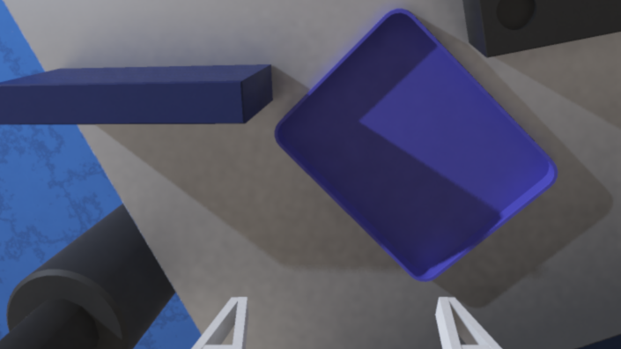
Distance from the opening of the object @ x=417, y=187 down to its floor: 0.013 metres
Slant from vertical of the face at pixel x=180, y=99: 90°
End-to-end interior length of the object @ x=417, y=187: 0.130 metres
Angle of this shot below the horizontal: 71°
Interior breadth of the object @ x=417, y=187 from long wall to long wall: 0.103 metres
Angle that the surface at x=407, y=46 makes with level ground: 0°
